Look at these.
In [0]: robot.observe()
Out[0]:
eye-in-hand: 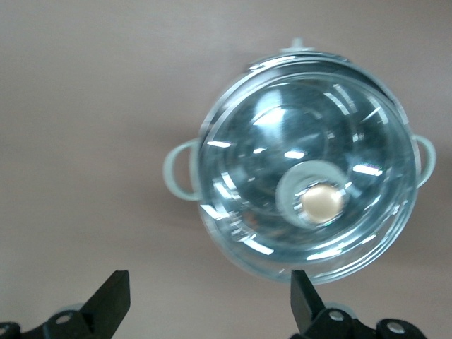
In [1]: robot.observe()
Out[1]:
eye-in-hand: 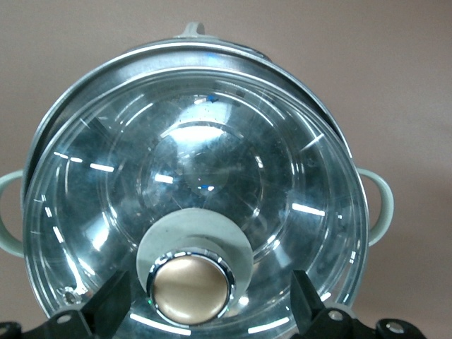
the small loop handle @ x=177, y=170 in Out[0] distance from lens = 442 mm
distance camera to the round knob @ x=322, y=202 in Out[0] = 242 mm
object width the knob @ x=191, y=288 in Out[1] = 61 mm
